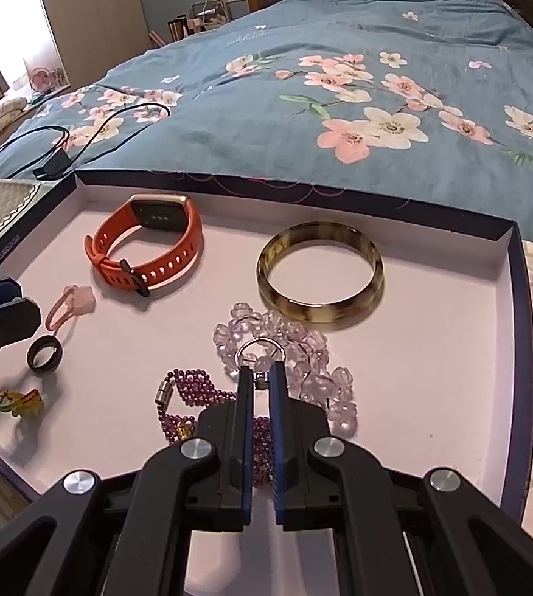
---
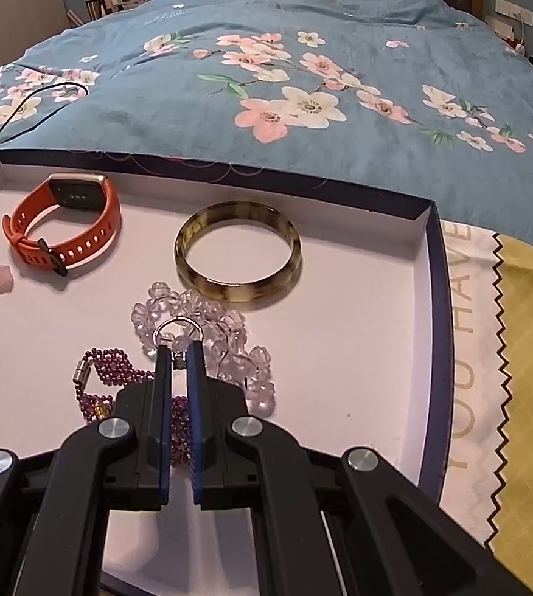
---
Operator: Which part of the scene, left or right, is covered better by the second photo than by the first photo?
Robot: right
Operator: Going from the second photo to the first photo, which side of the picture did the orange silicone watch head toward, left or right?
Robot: right
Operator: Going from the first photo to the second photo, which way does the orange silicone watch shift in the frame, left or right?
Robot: left
